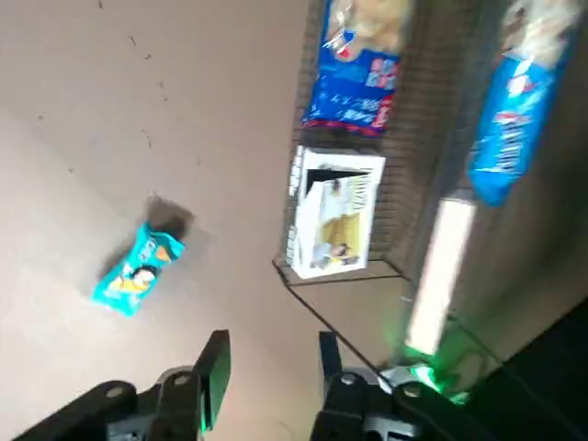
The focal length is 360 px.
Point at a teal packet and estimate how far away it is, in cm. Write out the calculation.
Position in the image: (130, 282)
Edge pixels: (111, 307), (166, 233)
Apparent size = √((166 − 111)² + (307 − 233)²) = 92 px
Physical size ≈ 11.0 cm
Distance from the camera = focal length × physical size / apparent size = 360 × 11.0 / 92 = 43.0 cm
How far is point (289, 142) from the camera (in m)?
0.437
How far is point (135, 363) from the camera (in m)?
0.491
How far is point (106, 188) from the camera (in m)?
0.391
